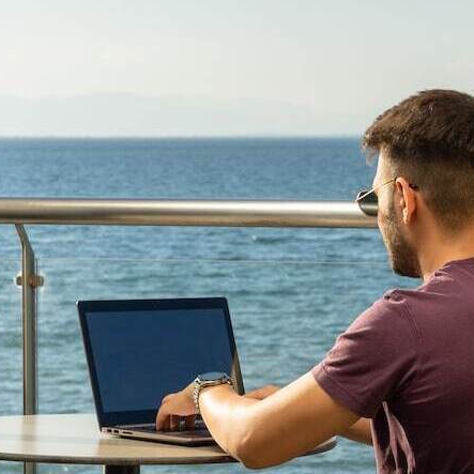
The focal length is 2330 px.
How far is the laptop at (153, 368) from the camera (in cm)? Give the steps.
Opposite edges: (88, 371), (240, 371)
True size ≈ 23.4 cm
Apparent size = 240 - 88 = 152 px
Distance = focal length * true size / apparent size = 2330 * 23.4 / 152 = 358.7 cm
